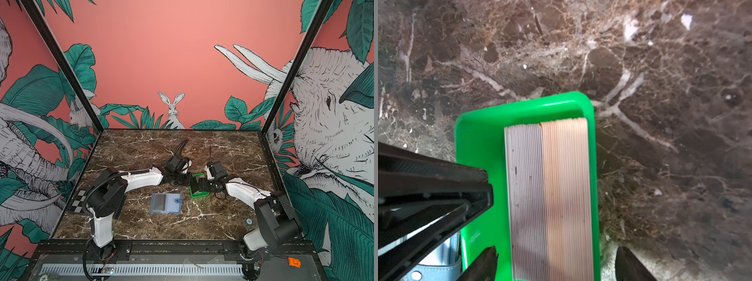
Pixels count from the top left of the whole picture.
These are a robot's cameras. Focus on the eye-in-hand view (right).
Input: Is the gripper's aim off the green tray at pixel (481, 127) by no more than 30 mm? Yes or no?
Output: no
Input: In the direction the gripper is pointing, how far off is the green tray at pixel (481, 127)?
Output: roughly 2.1 in
